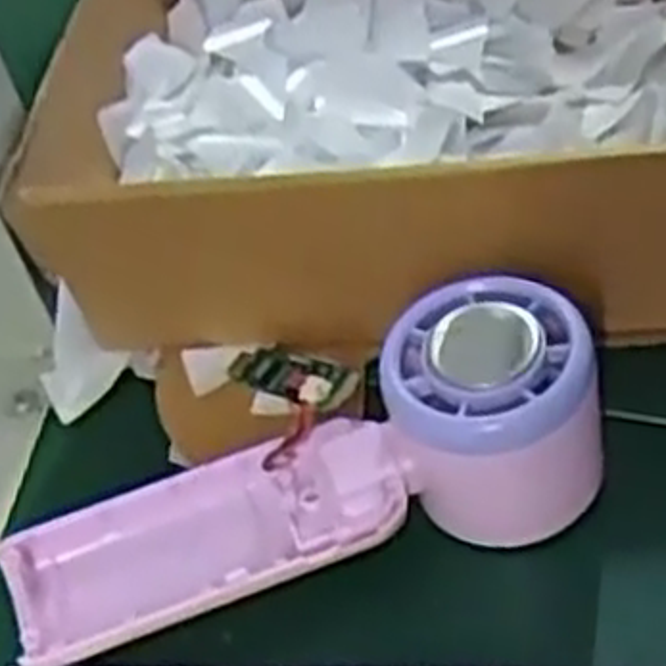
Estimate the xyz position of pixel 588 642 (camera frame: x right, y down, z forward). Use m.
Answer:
(0.071, 0.086, 0.369)

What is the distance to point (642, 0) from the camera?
1.694ft

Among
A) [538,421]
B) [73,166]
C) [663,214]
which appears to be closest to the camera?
[538,421]

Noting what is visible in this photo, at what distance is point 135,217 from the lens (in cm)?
40.2

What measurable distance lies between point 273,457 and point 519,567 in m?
0.075

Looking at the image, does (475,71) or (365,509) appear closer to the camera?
(365,509)

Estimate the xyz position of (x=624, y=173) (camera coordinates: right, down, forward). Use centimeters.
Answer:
(8.0, -4.3, 37.1)

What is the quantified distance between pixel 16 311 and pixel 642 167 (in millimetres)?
207

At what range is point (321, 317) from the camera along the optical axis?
0.430 meters

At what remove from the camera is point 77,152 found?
46.7cm

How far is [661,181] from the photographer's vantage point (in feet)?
1.214

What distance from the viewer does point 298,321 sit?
43.2cm

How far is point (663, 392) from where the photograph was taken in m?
0.405

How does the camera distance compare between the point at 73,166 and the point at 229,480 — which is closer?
the point at 229,480

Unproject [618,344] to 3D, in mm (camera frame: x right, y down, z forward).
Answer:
(89, 3, 420)

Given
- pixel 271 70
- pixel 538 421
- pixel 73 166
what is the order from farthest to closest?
pixel 271 70 > pixel 73 166 > pixel 538 421

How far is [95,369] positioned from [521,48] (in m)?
0.195

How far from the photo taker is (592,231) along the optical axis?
38.9 cm

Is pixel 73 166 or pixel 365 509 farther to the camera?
pixel 73 166

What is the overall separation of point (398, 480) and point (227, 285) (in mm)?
95

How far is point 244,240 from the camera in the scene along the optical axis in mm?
409
